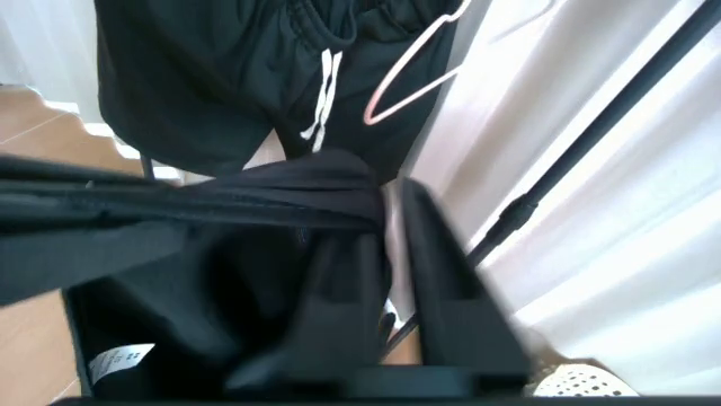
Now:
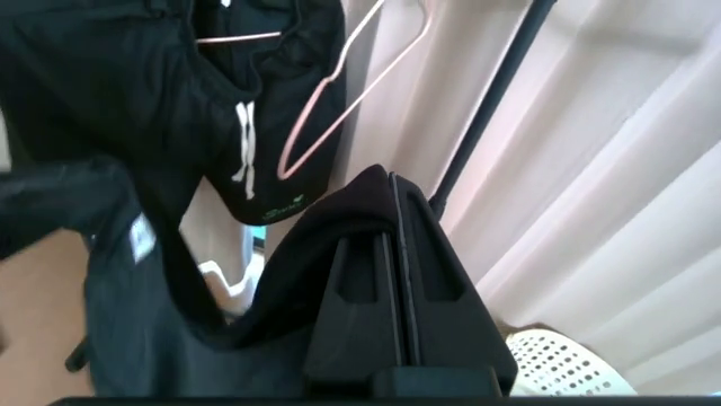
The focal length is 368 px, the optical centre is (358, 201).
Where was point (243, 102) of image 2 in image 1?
[331, 50]
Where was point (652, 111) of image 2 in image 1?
out of view
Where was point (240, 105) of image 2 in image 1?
[327, 52]
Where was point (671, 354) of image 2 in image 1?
out of view
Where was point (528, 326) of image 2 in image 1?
[580, 360]
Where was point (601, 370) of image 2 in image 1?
out of view
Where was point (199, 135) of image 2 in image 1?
[279, 77]
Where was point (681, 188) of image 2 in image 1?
out of view
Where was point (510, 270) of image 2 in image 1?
[577, 294]
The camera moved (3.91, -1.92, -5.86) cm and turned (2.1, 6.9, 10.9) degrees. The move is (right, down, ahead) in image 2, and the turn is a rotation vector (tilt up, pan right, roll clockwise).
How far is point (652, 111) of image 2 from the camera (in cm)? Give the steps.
Same point in image 1: out of view, so can't triangulate
Depth ≈ 58.9 cm
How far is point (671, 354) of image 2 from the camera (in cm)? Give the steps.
Same point in image 1: out of view, so can't triangulate
Depth ≈ 99.3 cm
